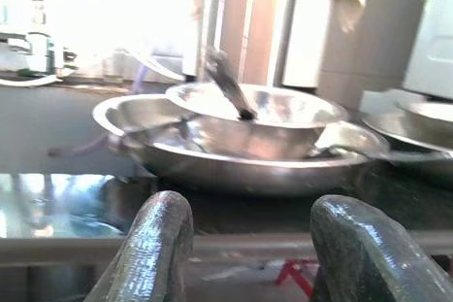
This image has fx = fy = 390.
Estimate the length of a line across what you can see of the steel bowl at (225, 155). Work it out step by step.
True span ≈ 15.6 cm
Edges: (93, 115), (334, 189)
Span in the image = √((334 − 93)² + (189 − 115)²) = 252 px
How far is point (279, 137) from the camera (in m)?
0.237
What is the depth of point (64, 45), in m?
0.454
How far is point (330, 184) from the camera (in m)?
0.224
